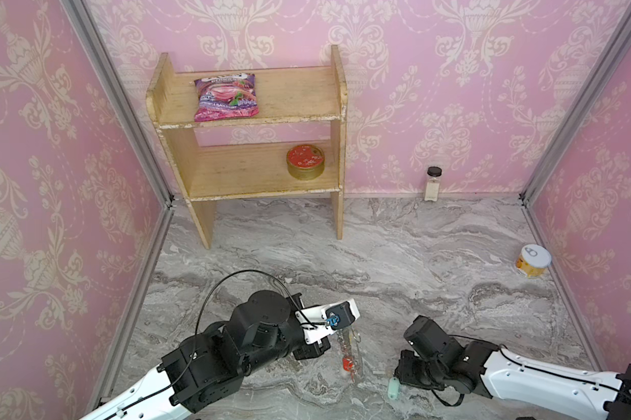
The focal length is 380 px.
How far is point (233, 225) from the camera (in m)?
1.159
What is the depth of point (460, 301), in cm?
99.1
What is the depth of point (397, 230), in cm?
114.7
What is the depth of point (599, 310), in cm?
95.8
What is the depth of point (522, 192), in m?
1.264
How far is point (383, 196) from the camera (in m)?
1.247
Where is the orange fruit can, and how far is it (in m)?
(533, 260), 1.006 m
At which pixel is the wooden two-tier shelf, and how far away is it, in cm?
(208, 176), 98.5 cm
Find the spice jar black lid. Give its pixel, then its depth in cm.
(432, 186), 118.1 cm
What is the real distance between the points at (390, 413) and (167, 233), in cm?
81.5
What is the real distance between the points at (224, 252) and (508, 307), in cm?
78.8
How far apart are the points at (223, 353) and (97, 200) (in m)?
0.630
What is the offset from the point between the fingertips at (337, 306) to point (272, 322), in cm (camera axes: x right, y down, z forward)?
-8.5, -1.9, -19.6
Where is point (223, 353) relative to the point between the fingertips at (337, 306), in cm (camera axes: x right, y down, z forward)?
-15.7, 3.3, -15.3
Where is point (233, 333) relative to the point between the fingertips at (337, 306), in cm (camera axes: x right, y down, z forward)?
-13.7, -0.2, -18.3
